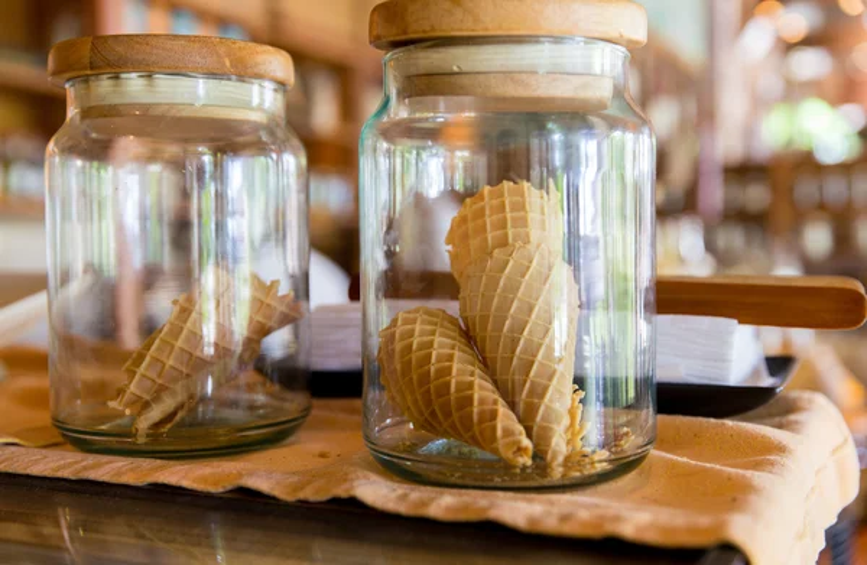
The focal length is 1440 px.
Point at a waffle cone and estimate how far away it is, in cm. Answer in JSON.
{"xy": [529, 340], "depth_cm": 62.6}
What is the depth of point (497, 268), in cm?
64.1
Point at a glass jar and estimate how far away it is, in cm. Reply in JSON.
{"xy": [177, 247], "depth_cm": 73.7}
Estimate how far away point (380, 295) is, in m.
0.696
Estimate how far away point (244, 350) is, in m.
0.727
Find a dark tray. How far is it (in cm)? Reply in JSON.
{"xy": [724, 393], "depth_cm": 74.8}
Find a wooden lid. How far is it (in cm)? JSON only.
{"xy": [166, 58], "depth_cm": 68.8}
